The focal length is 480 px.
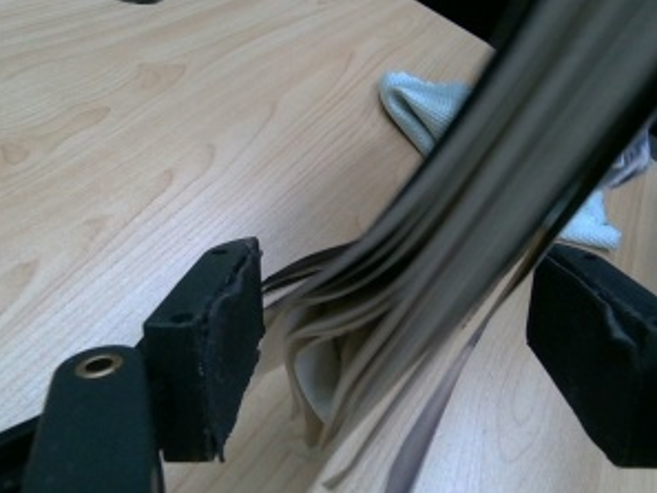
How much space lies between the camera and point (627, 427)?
6.9 centimetres

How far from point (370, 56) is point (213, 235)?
9.52 inches

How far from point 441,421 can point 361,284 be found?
0.484 ft

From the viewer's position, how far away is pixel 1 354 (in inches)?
7.34

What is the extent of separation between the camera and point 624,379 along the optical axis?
0.07 metres

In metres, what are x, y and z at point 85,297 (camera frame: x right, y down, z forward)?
(-0.104, 0.022, 0.209)

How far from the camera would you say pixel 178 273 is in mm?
230

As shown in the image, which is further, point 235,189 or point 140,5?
point 140,5

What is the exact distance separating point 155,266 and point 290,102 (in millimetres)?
163

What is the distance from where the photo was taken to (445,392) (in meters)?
0.23

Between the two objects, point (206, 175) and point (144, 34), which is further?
point (144, 34)

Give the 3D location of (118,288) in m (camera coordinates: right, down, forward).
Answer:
(-0.093, 0.019, 0.216)

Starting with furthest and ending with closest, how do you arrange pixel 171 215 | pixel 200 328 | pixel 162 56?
pixel 162 56 > pixel 171 215 > pixel 200 328

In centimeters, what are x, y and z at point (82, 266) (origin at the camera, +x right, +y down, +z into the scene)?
(-10.9, 0.9, 21.8)

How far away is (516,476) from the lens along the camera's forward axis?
215 millimetres

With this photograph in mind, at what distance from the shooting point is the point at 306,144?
0.31m

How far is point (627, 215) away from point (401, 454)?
0.952 feet

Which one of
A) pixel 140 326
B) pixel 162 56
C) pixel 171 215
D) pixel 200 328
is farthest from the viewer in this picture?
pixel 162 56

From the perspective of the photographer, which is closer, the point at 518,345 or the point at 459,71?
the point at 518,345

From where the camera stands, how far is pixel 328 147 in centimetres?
31.7

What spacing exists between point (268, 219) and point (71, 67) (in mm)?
156

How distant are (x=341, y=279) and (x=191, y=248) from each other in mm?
153

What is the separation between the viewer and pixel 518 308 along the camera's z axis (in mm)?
279
